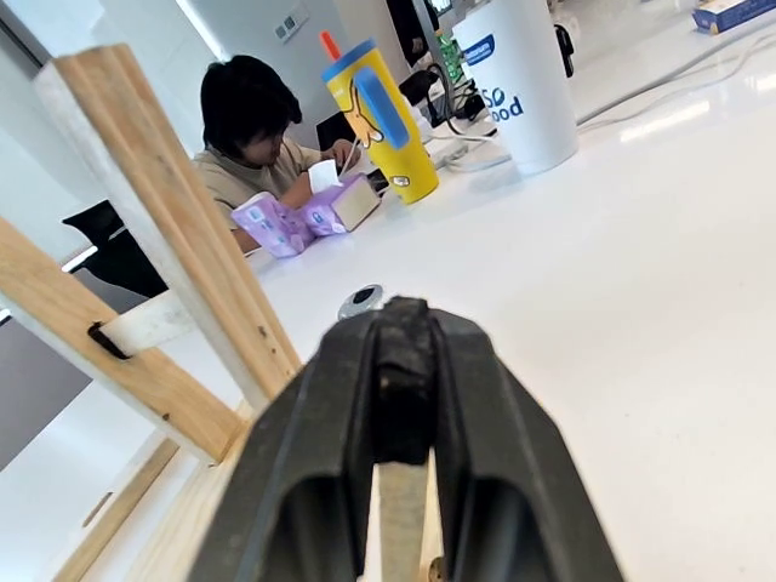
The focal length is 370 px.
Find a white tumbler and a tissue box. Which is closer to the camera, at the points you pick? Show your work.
White tumbler: at (507, 39), depth ≈ 33.0 cm
Tissue box: at (337, 209), depth ≈ 61.2 cm
Comparison: 33.0 < 61.2
Closer to the camera: white tumbler
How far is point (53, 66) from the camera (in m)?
0.122
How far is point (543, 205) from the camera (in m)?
0.351
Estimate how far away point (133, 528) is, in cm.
31.3
